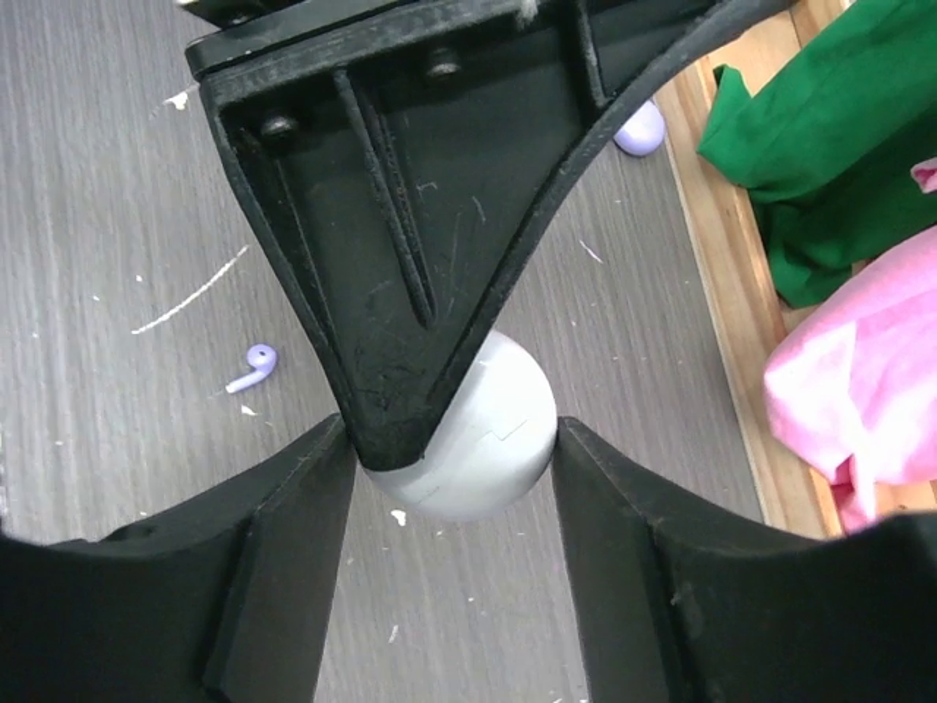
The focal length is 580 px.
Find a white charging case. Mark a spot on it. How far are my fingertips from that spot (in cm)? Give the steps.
Where the fingertips would meet: at (452, 427), depth ≈ 14.9 cm
White charging case: at (491, 431), depth ≈ 12.9 cm
Ahead = object depth - fingertip depth = 12.9 - 14.9 = -2.0 cm
Right of the fingertips ≈ 0.9 cm
Down from the fingertips ≈ -0.2 cm
Straight-line distance = √(ahead² + right² + down²) = √((-2.0)² + 0.9² + (-0.2)²) = 2.2 cm
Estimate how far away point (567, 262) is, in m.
0.43
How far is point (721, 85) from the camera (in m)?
0.45
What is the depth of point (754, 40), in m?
0.56
